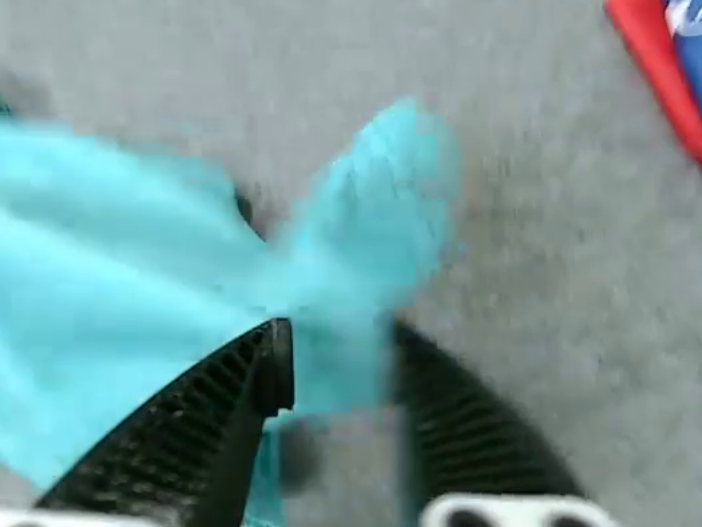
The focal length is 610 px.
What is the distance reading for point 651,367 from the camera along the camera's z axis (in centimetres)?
32.2

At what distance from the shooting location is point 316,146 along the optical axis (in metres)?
0.36

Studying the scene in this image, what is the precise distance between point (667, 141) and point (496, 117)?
98 mm

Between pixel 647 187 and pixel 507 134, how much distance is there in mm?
82

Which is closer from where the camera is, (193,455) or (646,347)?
(193,455)

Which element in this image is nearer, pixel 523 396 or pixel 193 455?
pixel 193 455

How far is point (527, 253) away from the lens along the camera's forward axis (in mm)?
339

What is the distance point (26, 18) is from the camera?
1.257ft

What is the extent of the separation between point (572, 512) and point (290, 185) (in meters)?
0.29

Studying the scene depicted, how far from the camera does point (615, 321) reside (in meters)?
0.33

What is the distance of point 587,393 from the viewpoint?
1.042ft

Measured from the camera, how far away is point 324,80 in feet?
1.22

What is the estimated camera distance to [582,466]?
12.13 inches

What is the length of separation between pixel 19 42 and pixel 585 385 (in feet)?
1.29

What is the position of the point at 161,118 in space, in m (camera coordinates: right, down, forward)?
(-0.115, -0.088, 0.360)

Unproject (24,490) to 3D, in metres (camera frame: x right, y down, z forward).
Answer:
(-0.160, 0.111, 0.295)

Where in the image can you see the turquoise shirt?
(104, 284)

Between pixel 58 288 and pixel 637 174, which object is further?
pixel 637 174
